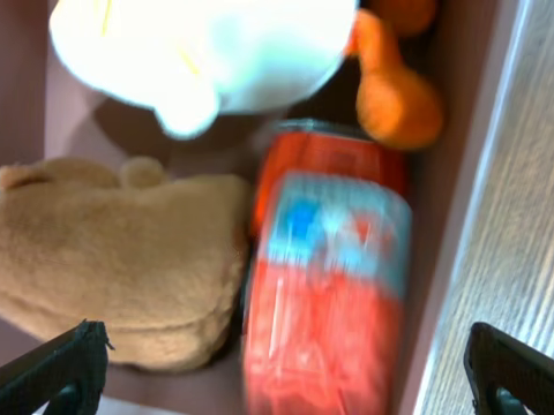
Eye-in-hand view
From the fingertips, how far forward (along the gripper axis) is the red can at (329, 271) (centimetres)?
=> 2.8 cm
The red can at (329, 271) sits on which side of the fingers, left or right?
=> Right
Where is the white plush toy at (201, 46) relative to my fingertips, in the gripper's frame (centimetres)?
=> 2.8 cm left; 6.6 cm up; 6.6 cm forward
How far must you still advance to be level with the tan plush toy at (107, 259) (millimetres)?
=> 35 mm
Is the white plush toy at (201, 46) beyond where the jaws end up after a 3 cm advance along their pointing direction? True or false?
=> True
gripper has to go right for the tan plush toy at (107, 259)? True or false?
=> False
